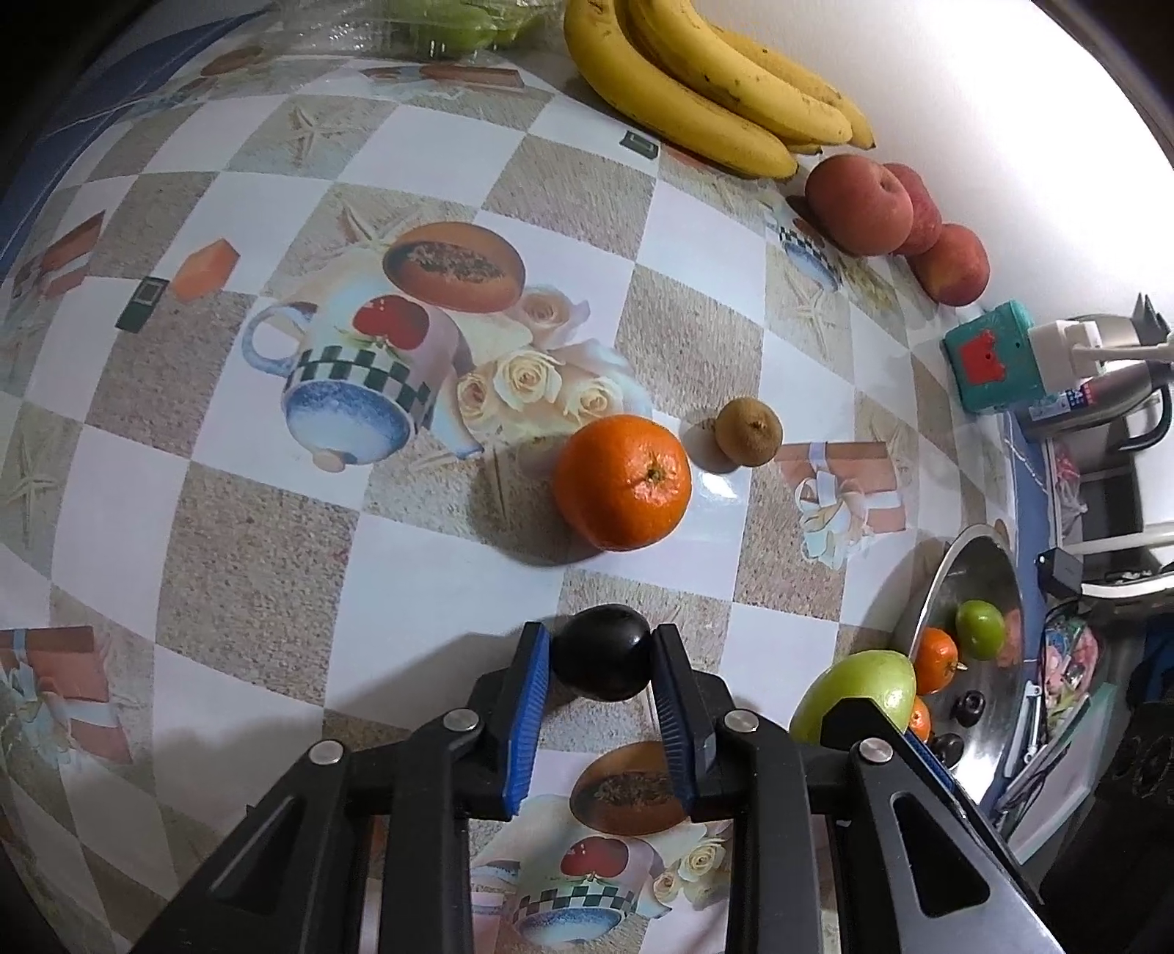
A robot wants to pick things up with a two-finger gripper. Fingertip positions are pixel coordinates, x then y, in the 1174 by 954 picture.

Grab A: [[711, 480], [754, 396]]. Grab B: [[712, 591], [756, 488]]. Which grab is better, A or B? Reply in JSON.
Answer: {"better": "A", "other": "misses"}

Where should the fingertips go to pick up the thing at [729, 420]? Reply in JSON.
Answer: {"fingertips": [[710, 379], [759, 496]]}

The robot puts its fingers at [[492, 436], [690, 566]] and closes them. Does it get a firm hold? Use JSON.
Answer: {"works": true}

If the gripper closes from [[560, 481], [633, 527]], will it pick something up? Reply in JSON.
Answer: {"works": false, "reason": "too_narrow"}

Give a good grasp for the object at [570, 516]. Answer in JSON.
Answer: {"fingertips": [[570, 401], [643, 579]]}

